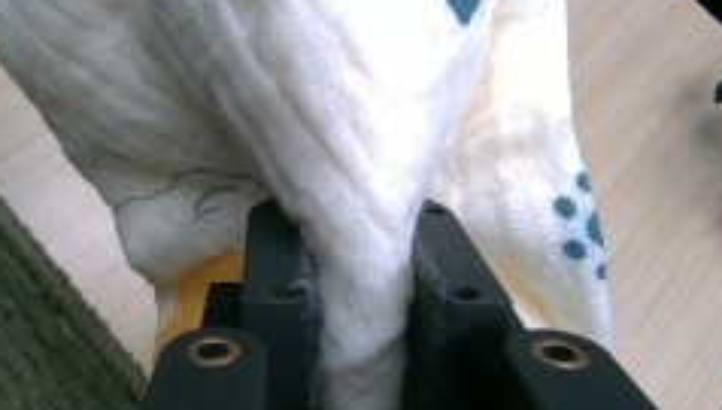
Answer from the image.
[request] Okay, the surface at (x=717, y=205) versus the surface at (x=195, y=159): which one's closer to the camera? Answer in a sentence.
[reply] The surface at (x=195, y=159) is closer.
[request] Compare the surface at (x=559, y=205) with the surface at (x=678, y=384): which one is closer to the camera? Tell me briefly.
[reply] The surface at (x=559, y=205), by the look of it.
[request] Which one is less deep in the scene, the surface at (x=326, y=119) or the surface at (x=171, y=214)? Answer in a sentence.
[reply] The surface at (x=326, y=119) sits closer.
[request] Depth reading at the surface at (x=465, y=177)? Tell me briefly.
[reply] About 0.121 m from the camera.
